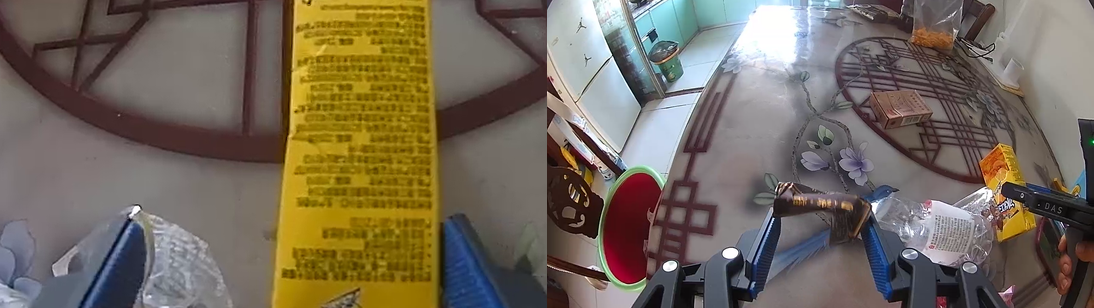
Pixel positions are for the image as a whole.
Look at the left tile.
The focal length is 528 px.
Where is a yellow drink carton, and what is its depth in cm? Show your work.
Position in the image: (355, 236)
Opposite edges: (275, 237), (439, 244)
Size in the image = sqrt((439 - 275)**2 + (244 - 237)**2) = 164 px
Actual size ~ 3.7 cm
Depth = focal length * actual size / size in the image = 528 * 3.7 / 164 = 11.9 cm
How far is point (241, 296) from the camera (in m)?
0.169
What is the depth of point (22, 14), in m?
0.234
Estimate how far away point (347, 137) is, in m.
0.123
